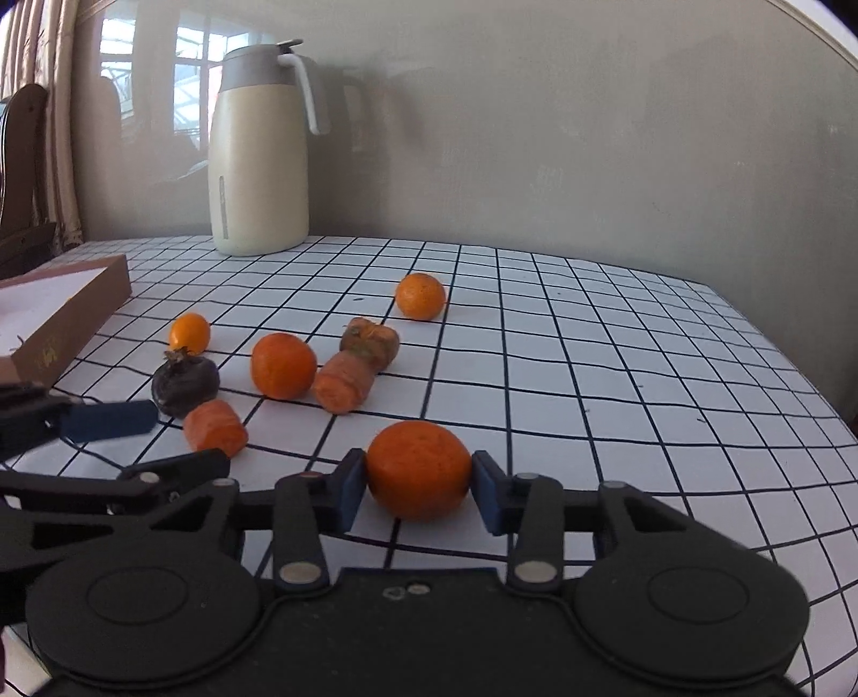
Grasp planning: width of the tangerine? 3.5 centimetres.
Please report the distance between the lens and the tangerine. 12.4 centimetres.
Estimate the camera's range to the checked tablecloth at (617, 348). 30.1 centimetres.
